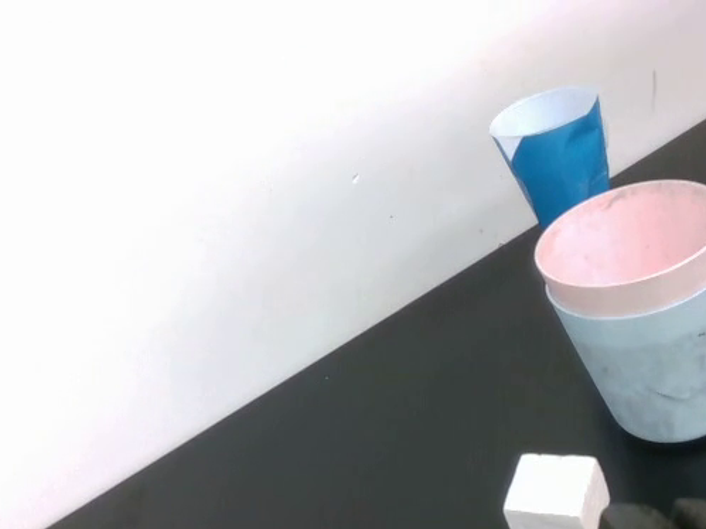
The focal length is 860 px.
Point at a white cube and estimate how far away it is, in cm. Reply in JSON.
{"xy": [558, 498], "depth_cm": 37.6}
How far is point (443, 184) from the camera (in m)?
0.605
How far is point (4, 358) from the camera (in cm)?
52.0
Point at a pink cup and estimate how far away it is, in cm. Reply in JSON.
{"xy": [633, 251], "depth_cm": 39.7}
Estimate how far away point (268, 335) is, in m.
0.591
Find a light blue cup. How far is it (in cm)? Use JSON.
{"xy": [548, 135], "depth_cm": 44.3}
